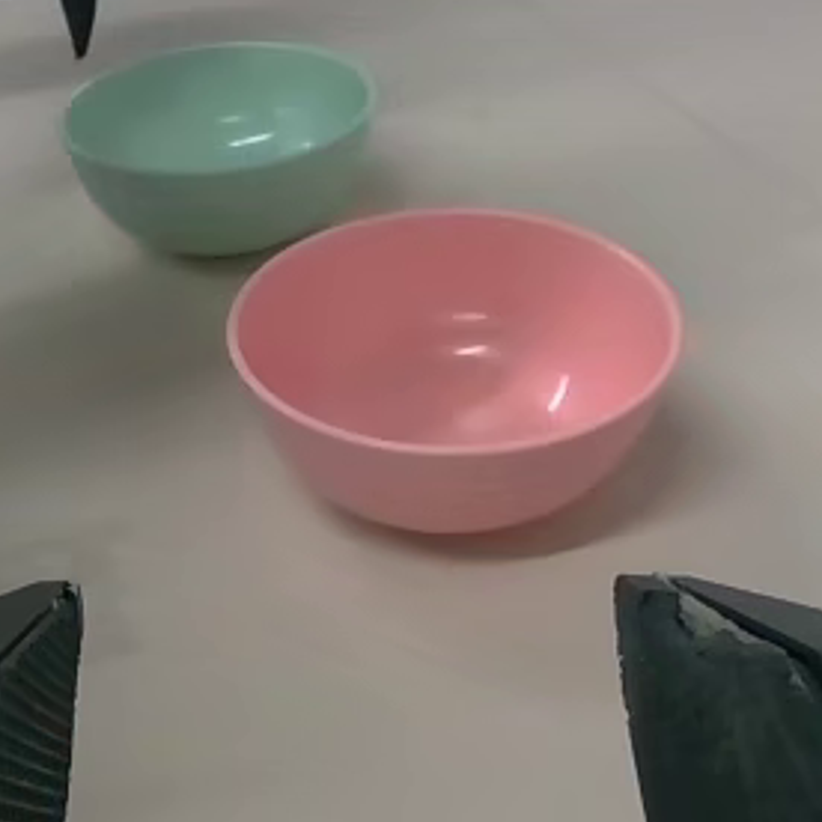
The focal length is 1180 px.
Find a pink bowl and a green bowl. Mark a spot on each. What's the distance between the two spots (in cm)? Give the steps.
Pink bowl: pixel (457, 367), depth ≈ 38.8 cm
Green bowl: pixel (257, 132), depth ≈ 52.0 cm
Difference across the image ≈ 13.4 cm
Depth difference = 52.0 − 38.8 = 13.2 cm
Straight-line distance = √(difference across the image² + depth difference²) = √(13.4² + 13.2²) = 18.8 cm
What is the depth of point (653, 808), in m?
0.093
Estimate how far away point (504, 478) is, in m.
0.302
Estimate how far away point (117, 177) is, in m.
0.443
